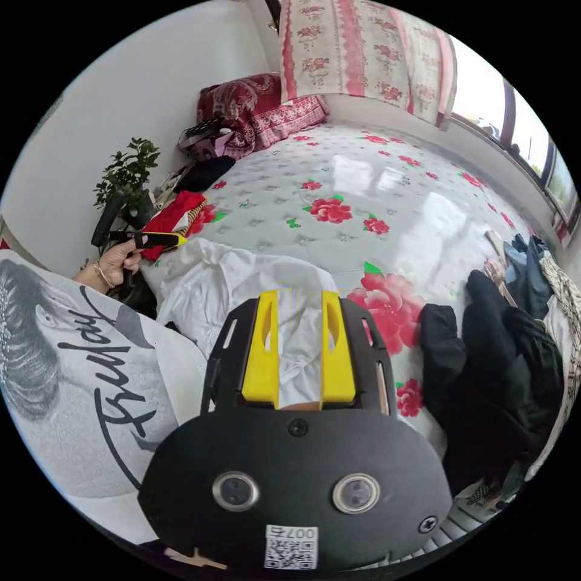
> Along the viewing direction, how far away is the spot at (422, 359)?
32.8 centimeters
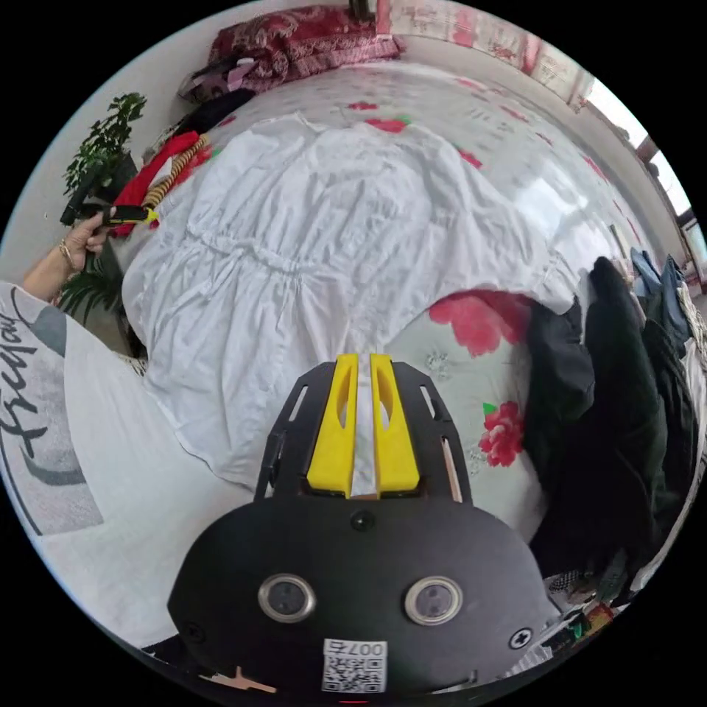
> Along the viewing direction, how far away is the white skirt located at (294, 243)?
27.8 centimeters
